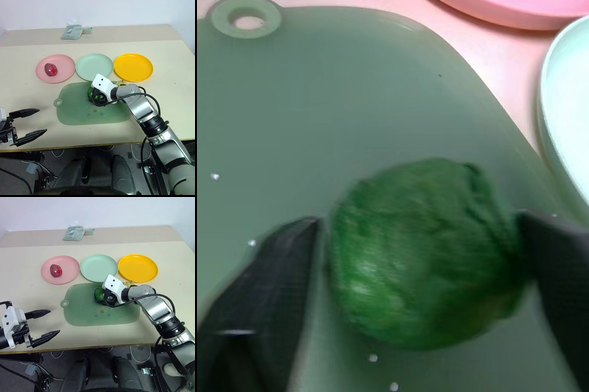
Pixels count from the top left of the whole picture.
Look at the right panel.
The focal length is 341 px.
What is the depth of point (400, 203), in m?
0.09
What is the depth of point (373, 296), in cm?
9.3
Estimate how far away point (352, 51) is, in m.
0.18
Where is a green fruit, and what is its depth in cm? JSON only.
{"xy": [424, 251], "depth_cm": 9.3}
